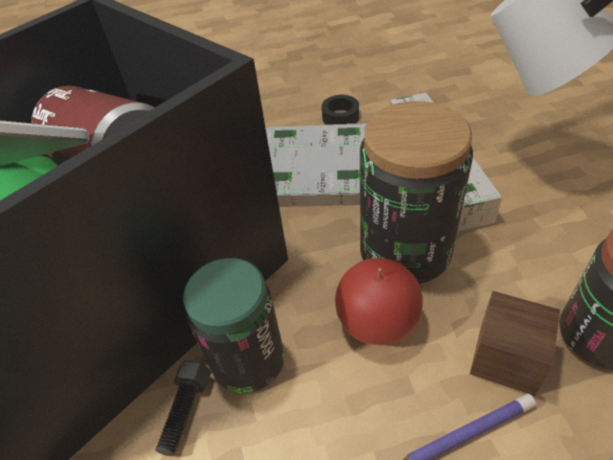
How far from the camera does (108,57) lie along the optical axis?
0.468m

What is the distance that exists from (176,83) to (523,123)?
1.394 feet

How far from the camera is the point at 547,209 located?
0.524 metres

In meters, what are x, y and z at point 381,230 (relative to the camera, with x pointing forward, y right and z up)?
(0.428, 0.064, 0.000)

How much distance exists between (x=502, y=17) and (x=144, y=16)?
0.989 feet

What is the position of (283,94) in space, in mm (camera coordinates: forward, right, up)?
(705, -33, 189)

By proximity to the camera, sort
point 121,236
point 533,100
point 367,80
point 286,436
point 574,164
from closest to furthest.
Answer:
point 121,236, point 286,436, point 574,164, point 533,100, point 367,80

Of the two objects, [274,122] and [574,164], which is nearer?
[574,164]

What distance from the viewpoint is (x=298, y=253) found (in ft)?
1.678

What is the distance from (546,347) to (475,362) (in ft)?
0.177

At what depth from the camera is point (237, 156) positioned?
37.7 centimetres

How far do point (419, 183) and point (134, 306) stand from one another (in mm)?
228

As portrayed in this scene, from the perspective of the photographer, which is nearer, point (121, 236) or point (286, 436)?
point (121, 236)

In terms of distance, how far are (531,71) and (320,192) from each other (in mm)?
230

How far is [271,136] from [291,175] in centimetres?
7.8

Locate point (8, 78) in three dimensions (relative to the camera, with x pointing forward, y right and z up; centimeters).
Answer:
(41.1, -24.3, 12.3)

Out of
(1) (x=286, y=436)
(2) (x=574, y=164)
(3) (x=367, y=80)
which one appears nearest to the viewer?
(1) (x=286, y=436)

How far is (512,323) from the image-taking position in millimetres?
383

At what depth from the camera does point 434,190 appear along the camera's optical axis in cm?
37.9

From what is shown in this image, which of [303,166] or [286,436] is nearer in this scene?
[286,436]

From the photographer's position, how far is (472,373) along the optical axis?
40.9 cm

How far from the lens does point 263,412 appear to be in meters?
0.404

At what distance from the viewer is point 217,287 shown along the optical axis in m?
0.357
